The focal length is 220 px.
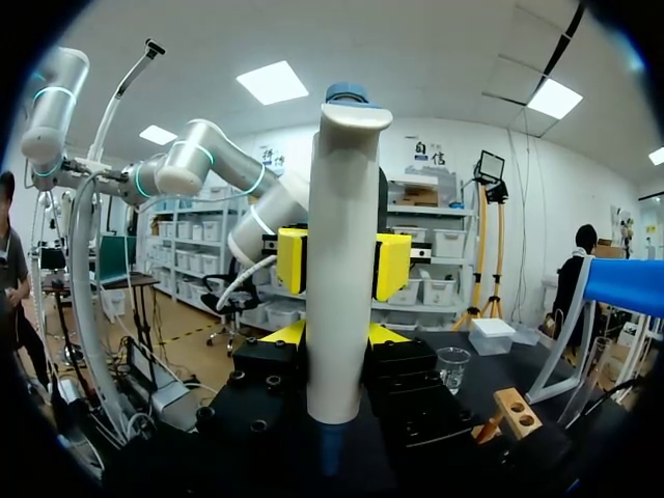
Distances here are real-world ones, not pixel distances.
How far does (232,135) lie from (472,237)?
3.60 meters

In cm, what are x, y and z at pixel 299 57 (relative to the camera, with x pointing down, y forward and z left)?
(-166.2, 143.2, 33.4)

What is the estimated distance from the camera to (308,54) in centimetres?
139.2

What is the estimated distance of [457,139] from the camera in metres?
2.11

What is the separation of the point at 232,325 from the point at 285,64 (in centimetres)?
251.2

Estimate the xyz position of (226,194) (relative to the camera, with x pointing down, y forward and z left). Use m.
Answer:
(-0.546, 2.256, 1.260)

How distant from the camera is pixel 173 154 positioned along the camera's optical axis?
1.217 feet

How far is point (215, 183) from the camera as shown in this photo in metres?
2.98

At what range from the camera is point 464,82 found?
4.691 ft

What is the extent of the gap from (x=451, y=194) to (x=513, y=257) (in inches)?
41.00

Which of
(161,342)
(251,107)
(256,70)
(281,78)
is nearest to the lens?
(161,342)

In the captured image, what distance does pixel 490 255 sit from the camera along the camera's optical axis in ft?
6.35

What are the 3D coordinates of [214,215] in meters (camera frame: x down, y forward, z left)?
(-0.385, 2.786, 1.753)

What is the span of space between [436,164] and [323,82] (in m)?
1.52

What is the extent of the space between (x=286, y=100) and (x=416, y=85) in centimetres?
145.7

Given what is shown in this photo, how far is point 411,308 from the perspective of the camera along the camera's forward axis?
5.592 feet

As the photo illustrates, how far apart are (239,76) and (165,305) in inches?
120.63

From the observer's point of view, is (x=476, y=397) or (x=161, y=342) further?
(x=161, y=342)

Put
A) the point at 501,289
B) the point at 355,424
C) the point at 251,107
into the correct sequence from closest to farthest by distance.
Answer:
the point at 355,424 → the point at 501,289 → the point at 251,107

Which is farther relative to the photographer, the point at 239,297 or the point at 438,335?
the point at 239,297

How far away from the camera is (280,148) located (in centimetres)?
271.5

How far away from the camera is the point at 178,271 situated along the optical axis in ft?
8.27

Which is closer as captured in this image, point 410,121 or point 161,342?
point 161,342
